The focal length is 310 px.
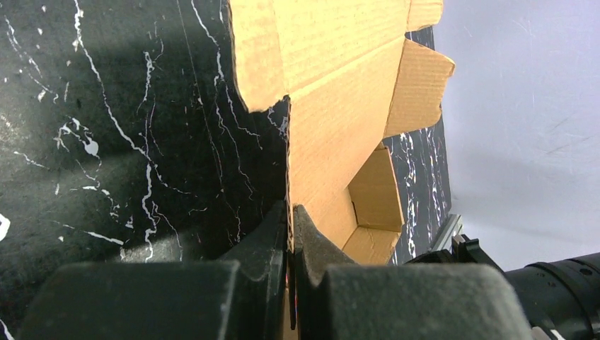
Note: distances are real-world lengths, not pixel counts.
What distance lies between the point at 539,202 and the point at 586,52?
0.955ft

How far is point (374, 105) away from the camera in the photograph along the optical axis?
0.672ft

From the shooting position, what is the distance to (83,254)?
14.1cm

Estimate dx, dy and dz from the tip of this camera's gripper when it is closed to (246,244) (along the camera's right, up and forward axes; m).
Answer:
(-0.012, -0.004, -0.056)

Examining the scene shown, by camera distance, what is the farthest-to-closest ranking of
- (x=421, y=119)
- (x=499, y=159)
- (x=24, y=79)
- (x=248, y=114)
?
(x=499, y=159) > (x=421, y=119) > (x=248, y=114) > (x=24, y=79)

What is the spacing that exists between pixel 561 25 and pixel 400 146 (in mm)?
391

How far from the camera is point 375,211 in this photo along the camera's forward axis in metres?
0.310

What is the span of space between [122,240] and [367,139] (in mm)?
166

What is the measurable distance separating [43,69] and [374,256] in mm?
265

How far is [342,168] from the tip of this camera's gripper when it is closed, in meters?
0.055

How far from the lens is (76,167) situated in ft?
0.459

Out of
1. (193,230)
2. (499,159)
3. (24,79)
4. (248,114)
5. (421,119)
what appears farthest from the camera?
(499,159)

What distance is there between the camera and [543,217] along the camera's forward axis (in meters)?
0.633

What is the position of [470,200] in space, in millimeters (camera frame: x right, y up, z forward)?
(410, -63, 708)

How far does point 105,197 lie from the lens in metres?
0.149

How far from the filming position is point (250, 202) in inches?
8.79

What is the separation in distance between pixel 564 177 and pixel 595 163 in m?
0.050

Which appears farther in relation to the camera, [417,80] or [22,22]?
[417,80]

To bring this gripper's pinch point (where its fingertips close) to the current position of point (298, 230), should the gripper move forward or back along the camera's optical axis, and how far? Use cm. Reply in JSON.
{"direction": "back", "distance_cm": 4.3}

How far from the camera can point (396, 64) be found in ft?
0.720

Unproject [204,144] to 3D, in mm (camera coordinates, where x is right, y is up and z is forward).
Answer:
(-57, 18, 194)

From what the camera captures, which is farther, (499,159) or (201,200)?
(499,159)

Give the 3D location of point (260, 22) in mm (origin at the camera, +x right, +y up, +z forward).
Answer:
(-9, 39, 79)

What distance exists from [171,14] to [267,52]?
12.9 cm

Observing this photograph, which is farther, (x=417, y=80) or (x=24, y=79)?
(x=417, y=80)

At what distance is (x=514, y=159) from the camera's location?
24.88 inches

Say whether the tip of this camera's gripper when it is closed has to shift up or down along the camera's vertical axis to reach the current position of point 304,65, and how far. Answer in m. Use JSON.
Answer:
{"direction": "up", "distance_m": 0.055}
